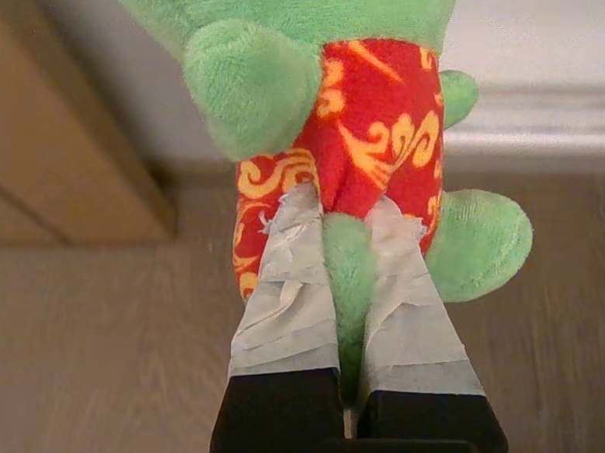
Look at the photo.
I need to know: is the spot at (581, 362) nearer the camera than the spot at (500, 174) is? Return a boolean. true
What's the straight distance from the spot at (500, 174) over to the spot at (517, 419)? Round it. 36 cm
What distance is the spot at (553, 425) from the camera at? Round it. 68 cm
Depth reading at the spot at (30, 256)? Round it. 77 cm
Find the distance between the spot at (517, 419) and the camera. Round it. 68 cm
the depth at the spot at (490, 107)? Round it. 77 cm
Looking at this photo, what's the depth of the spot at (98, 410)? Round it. 69 cm
